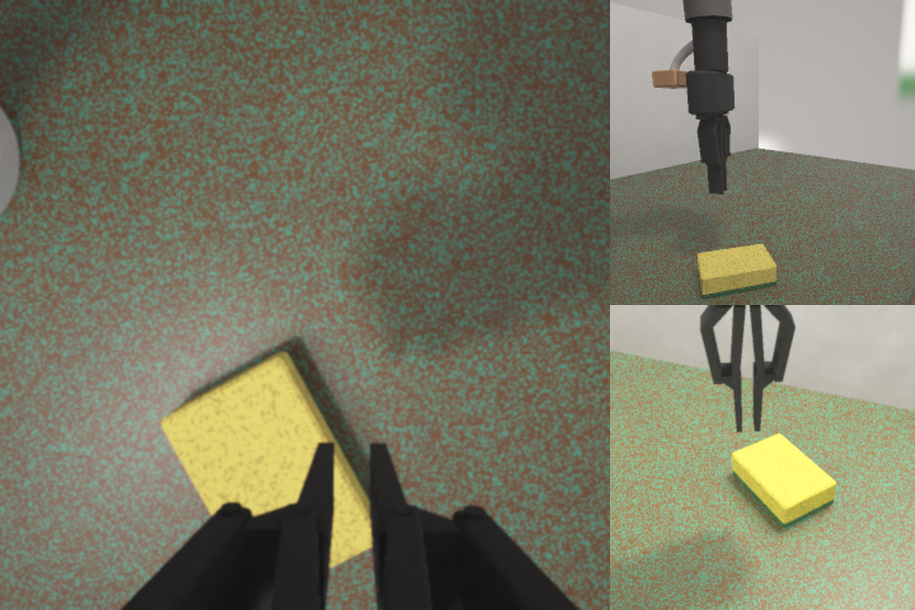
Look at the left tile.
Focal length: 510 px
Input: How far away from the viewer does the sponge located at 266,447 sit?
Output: 258 mm
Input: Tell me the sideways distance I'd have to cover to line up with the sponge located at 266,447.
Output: left: 44 mm
